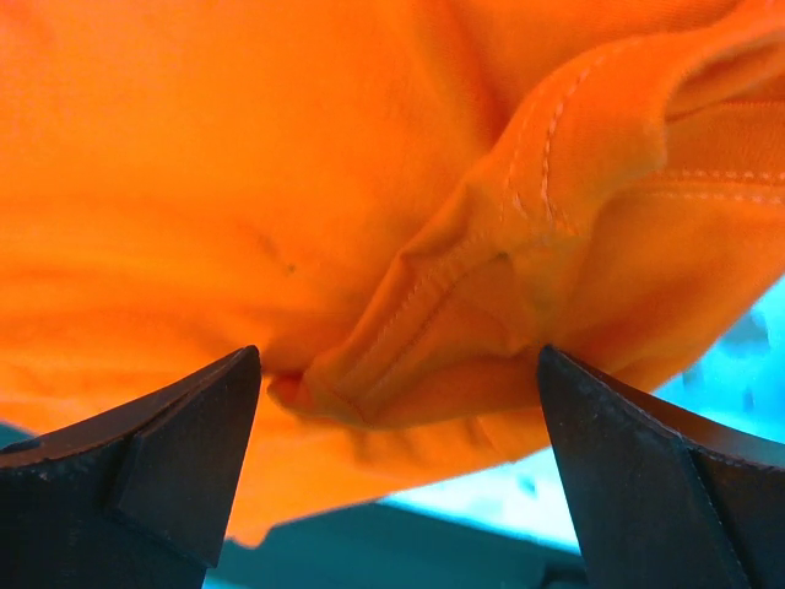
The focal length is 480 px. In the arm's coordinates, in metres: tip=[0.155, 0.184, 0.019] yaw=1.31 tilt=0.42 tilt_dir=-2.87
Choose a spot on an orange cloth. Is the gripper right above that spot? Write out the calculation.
Orange cloth: pixel (396, 195)
Where the gripper would land: (397, 360)
Gap right in the picture ≈ -0.002 m
Gap up in the picture ≈ 0.049 m
Picture right, in the arm's axes = (cos(yaw), sin(yaw)) = (cos(1.31), sin(1.31)) = (0.258, 0.966)
Picture up, in the arm's axes = (-sin(yaw), cos(yaw)) = (-0.966, 0.258)
Move = gap right × picture right + gap up × picture up = -0.002 × (0.258, 0.966) + 0.049 × (-0.966, 0.258) = (-0.048, 0.011) m
Target = tip + move = (0.155, 0.184) + (-0.048, 0.011) = (0.107, 0.195) m
Length of the move = √((-0.048)² + 0.011²) = 0.049 m
Lined up (within 0.02 m)? 0.049 ≥ 0.02, so no
